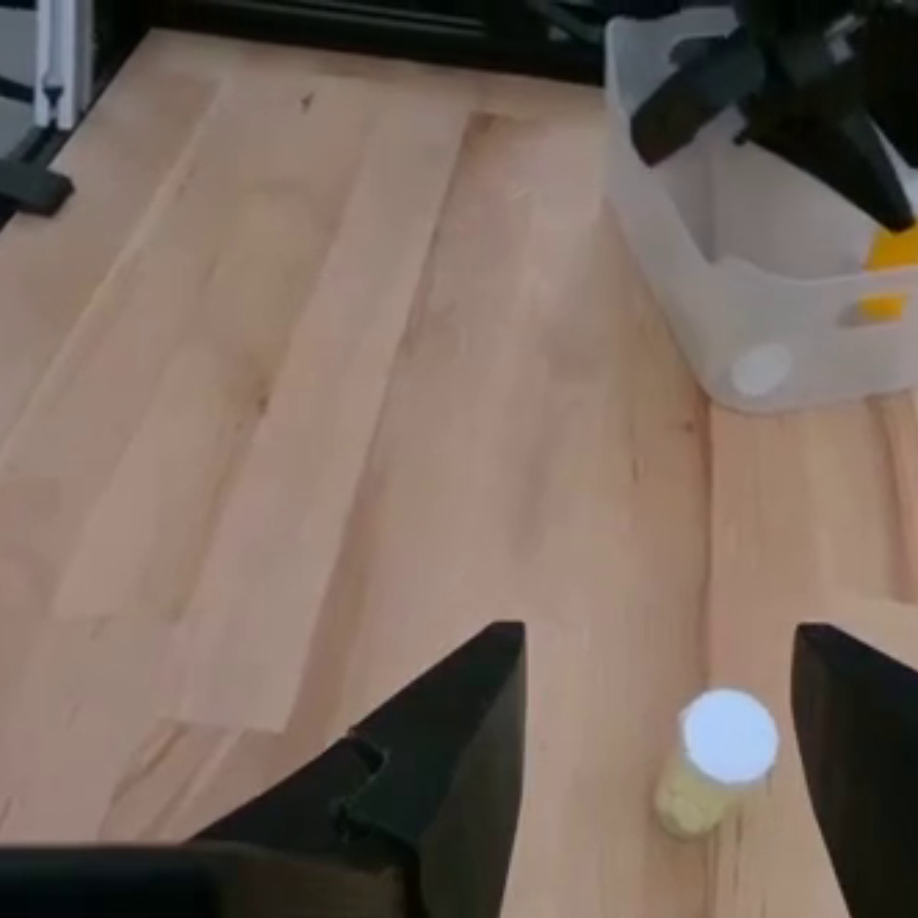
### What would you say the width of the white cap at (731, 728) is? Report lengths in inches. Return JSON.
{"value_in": 1.0}

